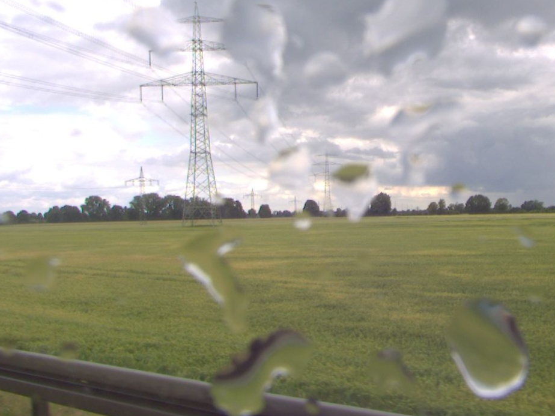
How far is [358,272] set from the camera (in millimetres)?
29709

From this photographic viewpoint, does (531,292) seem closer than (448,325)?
No

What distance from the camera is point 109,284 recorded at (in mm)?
25742

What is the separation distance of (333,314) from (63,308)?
9.12m

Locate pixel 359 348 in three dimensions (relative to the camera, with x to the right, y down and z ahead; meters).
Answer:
(1.76, 2.90, 12.39)

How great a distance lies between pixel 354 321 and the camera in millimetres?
15971

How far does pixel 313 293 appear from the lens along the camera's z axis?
21.8 meters

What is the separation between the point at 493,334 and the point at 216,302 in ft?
32.2

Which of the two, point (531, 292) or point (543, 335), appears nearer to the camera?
point (543, 335)

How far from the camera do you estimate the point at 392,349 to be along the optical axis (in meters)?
12.4

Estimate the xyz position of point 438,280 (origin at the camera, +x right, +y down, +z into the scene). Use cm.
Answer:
(718, 309, 2550)

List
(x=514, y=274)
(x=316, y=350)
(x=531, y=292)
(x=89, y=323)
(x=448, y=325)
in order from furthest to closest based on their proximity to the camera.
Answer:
(x=514, y=274)
(x=531, y=292)
(x=89, y=323)
(x=448, y=325)
(x=316, y=350)

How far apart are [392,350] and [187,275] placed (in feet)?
61.8

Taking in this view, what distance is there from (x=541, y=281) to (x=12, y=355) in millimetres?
20127

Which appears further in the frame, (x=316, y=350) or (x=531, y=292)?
(x=531, y=292)

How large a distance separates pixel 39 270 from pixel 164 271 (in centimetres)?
837

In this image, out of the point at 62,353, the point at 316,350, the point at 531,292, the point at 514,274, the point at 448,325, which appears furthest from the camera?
the point at 514,274

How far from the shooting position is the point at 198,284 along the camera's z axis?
2583 centimetres

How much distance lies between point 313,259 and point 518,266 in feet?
45.5

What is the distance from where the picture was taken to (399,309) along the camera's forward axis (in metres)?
17.8

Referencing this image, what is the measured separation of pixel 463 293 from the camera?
21.6 metres

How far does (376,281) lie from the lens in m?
25.0

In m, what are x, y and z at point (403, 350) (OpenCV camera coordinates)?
(2.70, 2.95, 12.29)
